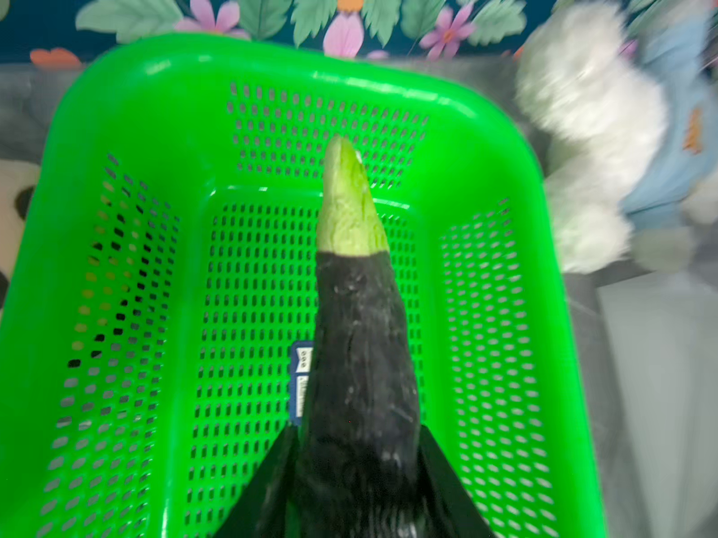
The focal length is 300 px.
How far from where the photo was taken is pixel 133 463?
0.171m

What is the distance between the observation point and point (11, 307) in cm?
11.0

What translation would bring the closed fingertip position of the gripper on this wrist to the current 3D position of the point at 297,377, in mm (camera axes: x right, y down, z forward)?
(-45, 23, 123)

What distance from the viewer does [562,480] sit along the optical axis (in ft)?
0.525

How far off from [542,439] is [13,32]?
1.481 ft

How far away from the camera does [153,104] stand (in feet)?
0.536

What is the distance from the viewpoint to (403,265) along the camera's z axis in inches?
10.33

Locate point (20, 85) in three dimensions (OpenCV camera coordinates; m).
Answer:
(-0.263, -0.134, 0.234)

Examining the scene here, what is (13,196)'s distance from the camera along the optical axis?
133 mm

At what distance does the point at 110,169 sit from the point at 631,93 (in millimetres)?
373

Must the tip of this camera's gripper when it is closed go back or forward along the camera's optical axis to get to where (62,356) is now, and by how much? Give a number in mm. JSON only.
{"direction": "forward", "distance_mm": 31}

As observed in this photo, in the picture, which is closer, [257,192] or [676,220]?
[257,192]

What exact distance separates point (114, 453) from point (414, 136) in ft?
0.829

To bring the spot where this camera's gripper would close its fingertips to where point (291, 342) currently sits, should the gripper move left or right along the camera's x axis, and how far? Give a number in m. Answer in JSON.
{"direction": "left", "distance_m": 0.051}

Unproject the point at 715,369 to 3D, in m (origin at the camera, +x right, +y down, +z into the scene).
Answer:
(0.382, 0.100, 0.322)

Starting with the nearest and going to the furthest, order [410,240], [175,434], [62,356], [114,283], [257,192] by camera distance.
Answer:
[62,356], [114,283], [175,434], [257,192], [410,240]

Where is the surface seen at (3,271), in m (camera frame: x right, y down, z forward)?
(-0.148, 0.001, 0.125)

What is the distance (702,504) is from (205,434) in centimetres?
43.8

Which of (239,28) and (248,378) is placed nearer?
(248,378)

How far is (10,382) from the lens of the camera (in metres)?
0.108

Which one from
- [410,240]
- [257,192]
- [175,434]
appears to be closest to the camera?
[175,434]

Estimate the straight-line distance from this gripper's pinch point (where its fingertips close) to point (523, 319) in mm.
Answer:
140

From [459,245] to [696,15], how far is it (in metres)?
0.273

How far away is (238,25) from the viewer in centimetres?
26.8

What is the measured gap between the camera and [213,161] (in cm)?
21.8

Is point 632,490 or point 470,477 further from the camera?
point 632,490

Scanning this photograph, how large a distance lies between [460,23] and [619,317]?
1.100 feet
